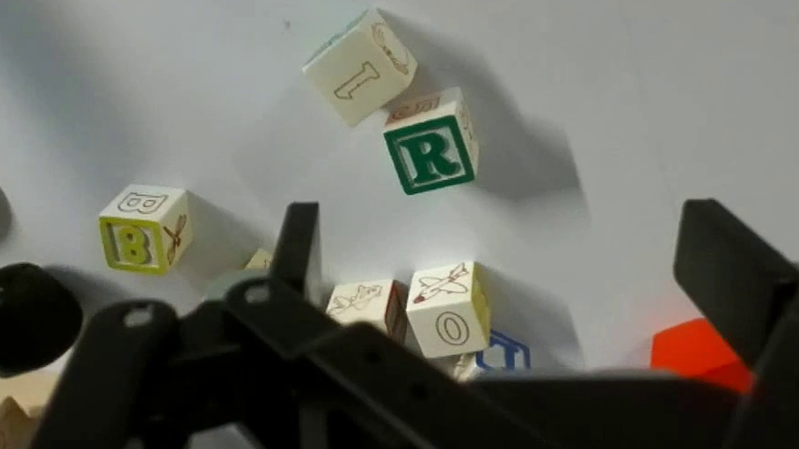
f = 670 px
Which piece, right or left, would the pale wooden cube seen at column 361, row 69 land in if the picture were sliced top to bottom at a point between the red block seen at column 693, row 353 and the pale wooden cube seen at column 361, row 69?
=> left
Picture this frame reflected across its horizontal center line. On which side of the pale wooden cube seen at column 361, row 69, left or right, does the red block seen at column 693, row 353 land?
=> right
